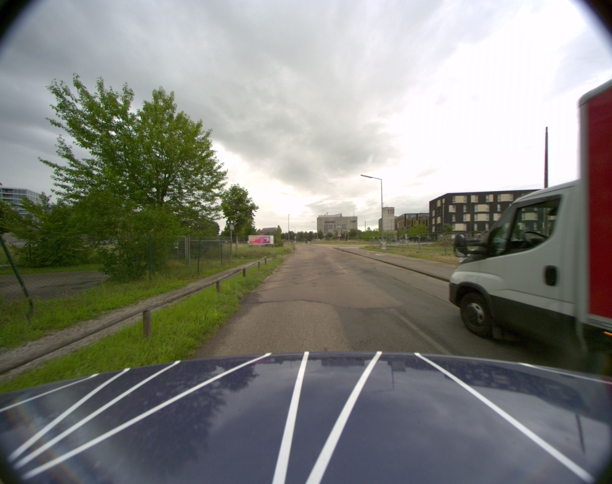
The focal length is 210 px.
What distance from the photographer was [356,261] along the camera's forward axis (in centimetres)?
1592

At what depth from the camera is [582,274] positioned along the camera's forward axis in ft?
6.75

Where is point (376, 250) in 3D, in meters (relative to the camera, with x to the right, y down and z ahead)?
(8.83, 0.73, 27.41)

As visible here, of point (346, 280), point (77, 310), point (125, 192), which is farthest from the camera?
point (125, 192)

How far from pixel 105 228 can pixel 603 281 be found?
1163 cm

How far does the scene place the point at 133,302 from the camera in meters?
5.76

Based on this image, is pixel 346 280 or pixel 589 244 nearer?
pixel 589 244

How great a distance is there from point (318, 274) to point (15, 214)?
60.6 ft

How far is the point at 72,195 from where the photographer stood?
10.8 metres

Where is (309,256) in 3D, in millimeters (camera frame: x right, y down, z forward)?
(272, 1268, 22494)

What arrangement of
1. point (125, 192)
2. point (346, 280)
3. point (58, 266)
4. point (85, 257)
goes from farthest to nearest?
point (85, 257) → point (58, 266) → point (125, 192) → point (346, 280)

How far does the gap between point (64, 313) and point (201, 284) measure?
4279mm

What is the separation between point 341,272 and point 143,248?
27.8 ft

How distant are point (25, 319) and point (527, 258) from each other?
7812 mm

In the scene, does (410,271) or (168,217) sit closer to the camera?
(168,217)

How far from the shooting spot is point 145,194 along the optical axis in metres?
10.2

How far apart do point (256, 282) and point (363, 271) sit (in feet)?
18.8

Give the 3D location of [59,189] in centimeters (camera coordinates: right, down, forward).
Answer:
(-1062, -236, 921)

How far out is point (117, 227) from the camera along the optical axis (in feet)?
25.8

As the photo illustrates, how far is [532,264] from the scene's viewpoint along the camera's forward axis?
2.20 meters

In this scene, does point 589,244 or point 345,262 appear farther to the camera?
point 345,262

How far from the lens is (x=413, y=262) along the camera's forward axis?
14.4 m

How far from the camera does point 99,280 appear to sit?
32.8 feet
